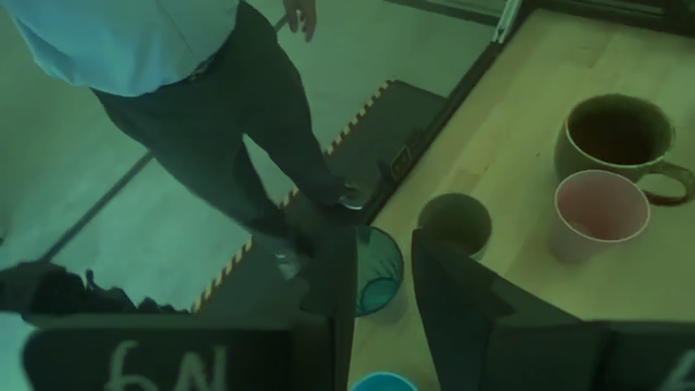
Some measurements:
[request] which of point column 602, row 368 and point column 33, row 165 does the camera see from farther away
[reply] Point column 33, row 165
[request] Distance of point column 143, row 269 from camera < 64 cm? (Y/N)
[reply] N
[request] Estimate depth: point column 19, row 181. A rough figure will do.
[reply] Approximately 206 cm
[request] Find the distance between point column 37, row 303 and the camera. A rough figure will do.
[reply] Approximately 44 cm
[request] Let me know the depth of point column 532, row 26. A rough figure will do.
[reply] Approximately 64 cm
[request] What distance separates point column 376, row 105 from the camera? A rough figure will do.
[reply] Approximately 168 cm
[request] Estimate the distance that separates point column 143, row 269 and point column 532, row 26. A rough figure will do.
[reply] Approximately 166 cm
